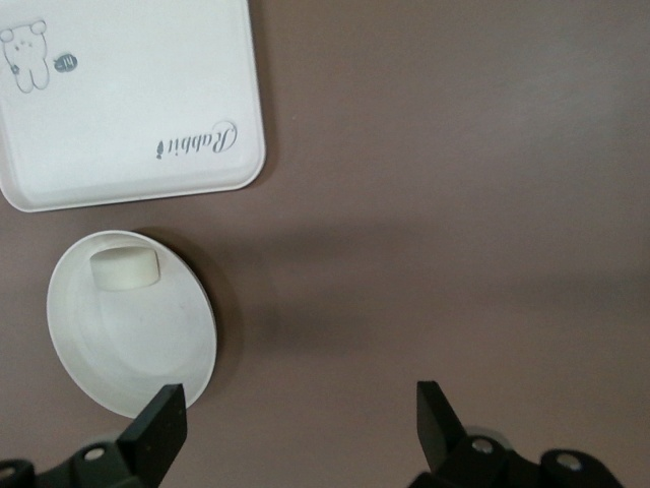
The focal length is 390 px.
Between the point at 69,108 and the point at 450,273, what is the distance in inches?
15.23

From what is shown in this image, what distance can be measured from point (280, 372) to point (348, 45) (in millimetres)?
298

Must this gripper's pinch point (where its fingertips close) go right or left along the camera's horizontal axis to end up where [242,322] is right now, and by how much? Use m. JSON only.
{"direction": "left", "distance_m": 0.072}

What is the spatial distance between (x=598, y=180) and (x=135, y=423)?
327mm

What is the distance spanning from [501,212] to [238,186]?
0.221 meters

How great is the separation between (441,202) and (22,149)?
414 mm

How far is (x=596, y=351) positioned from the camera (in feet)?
1.019

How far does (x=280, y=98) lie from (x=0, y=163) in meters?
0.306

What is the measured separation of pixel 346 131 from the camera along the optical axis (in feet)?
1.068

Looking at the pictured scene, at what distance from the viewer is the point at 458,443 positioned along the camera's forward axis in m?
0.108

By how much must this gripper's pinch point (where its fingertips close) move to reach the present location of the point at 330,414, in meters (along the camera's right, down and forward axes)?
(0.014, 0.103, 0.213)

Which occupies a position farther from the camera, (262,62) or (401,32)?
(262,62)

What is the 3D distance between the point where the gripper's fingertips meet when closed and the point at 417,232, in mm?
197

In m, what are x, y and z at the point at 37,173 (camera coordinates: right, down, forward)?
(-0.297, -0.074, 0.397)

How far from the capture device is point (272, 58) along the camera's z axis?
0.329 metres

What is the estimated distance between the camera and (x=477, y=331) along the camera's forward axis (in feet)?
1.083

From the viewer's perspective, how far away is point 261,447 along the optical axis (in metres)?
0.403

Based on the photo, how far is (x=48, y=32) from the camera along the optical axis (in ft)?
1.192

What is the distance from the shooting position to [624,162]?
11.14 inches

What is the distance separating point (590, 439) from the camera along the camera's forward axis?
32.4cm

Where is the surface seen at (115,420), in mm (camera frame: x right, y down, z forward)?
(-239, 197, 439)

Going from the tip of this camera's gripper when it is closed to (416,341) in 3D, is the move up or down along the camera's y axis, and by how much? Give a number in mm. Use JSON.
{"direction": "down", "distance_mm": 24}

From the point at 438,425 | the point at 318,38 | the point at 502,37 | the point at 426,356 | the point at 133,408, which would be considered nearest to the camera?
the point at 438,425

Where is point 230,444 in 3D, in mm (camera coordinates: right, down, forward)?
(-103, 210, 412)

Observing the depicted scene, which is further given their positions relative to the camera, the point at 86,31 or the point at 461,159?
the point at 86,31

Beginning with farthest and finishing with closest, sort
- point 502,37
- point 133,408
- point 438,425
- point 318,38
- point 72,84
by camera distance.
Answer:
point 133,408, point 72,84, point 318,38, point 502,37, point 438,425

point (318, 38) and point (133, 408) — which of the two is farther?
point (133, 408)
